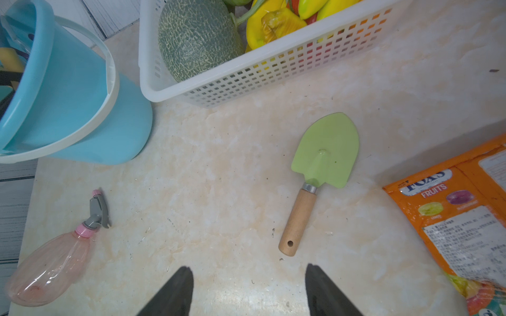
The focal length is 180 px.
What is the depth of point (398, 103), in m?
0.219
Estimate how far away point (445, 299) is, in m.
0.176
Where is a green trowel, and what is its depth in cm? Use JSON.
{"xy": [327, 150], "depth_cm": 22.9}
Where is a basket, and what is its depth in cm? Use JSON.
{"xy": [350, 32], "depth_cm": 18.7}
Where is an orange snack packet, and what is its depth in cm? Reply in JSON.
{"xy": [450, 200], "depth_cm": 16.6}
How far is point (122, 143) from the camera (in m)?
0.310
